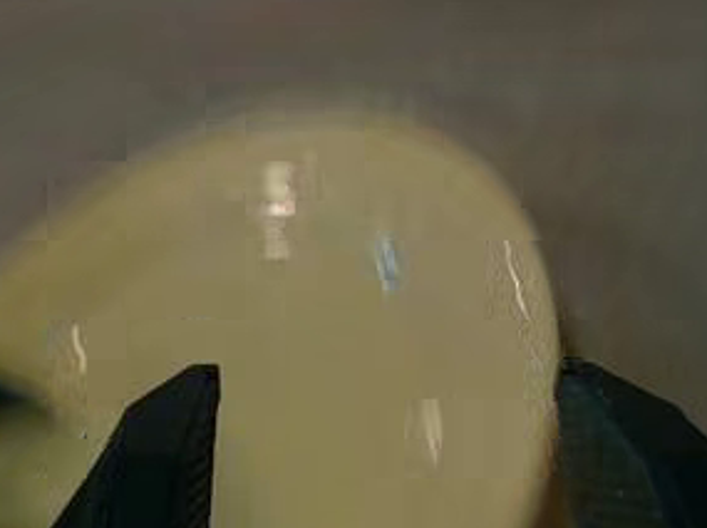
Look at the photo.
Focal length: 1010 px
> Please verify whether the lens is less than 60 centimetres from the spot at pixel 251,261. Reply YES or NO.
YES
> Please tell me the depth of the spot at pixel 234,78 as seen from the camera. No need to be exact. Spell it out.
forty-one centimetres
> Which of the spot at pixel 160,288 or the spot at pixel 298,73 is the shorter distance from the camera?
the spot at pixel 160,288
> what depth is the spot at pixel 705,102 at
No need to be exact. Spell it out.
twenty-nine centimetres
